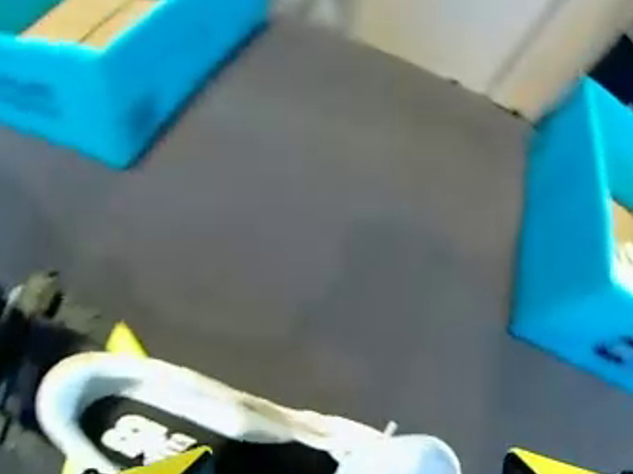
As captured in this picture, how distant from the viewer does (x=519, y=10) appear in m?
1.244

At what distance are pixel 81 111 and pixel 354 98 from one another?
0.993 feet

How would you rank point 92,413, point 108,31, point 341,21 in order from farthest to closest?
point 341,21 > point 108,31 > point 92,413

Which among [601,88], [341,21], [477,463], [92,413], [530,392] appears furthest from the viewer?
[341,21]

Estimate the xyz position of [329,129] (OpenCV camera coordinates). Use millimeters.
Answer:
(13, -119, 433)

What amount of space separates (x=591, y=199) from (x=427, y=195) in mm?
171

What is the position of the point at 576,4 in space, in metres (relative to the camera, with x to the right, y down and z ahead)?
(0.914, -0.939, 1.100)

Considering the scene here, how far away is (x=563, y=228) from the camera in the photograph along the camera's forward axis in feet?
1.098

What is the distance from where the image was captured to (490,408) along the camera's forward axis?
1.048 ft

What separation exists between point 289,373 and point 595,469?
0.350 m

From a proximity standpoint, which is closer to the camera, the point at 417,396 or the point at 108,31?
the point at 417,396

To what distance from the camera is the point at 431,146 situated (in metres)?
0.453

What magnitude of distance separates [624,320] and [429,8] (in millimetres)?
1516

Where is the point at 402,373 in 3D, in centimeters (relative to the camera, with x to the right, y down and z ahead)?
(7.3, 11.5, 32.2)

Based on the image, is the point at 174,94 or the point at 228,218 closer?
the point at 228,218

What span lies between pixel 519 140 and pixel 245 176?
0.373 meters

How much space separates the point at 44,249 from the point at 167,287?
0.438 ft

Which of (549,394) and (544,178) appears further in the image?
(544,178)

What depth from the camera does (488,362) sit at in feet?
1.117

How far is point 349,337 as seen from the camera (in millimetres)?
328

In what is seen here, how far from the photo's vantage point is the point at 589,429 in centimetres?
32.4

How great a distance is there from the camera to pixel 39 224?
0.323 metres

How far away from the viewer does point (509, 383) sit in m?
0.334
